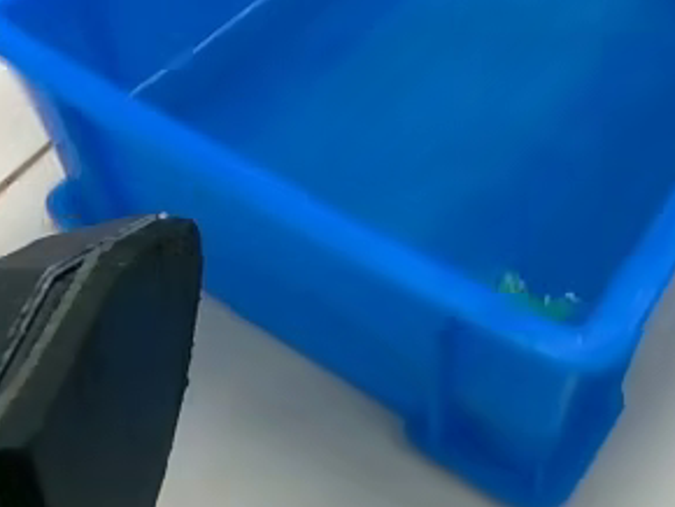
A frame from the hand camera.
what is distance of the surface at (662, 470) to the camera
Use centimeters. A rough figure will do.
23 centimeters
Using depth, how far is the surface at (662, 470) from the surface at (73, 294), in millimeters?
195 millimeters
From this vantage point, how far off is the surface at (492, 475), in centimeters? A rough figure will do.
23 centimeters
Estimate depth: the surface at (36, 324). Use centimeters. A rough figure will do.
7 centimeters
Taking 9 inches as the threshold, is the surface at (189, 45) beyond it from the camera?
Yep
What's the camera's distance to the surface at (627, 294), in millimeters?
176 millimeters
